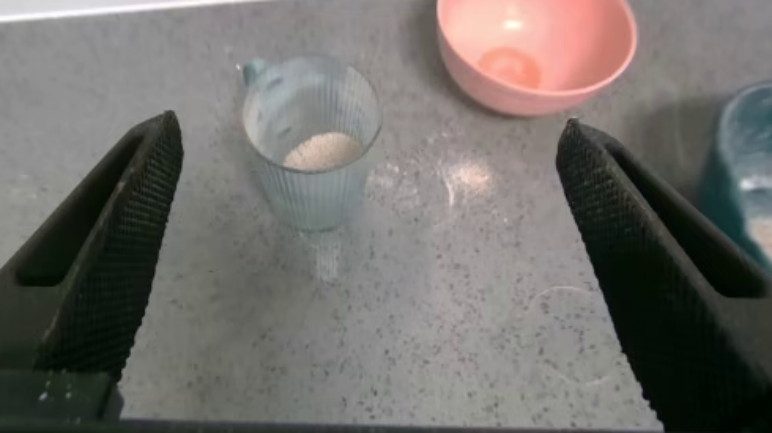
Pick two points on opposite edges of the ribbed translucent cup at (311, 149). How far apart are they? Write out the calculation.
Actual size ≈ 12.0 cm
Endpoints: (311, 57), (311, 229)
Size in pixels = 229 - 57 = 172 px
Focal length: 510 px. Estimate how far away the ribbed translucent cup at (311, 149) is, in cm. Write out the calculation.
Depth = focal length · actual size / size in pixels = 510 · 12.0 / 172 = 35.6 cm
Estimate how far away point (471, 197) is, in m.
0.385
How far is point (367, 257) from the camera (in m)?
0.364
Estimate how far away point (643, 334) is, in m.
0.089
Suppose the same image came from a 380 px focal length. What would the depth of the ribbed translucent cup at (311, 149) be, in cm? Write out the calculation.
Depth = focal length · actual size / size in pixels = 380 · 12.0 / 172 = 26.5 cm
